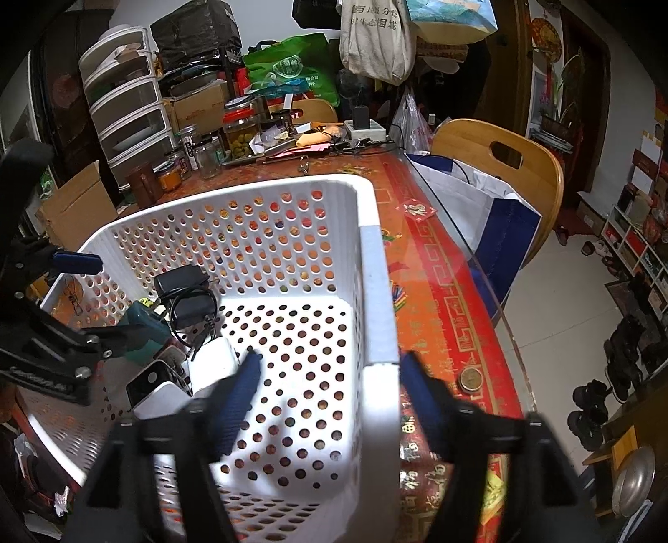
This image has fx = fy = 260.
more distant: the surface at (430, 392) or the surface at (155, 143) = surface at (155, 143)
farther from lens, the surface at (343, 469) or the surface at (439, 85) = surface at (439, 85)
pixel of the wooden chair = (501, 167)
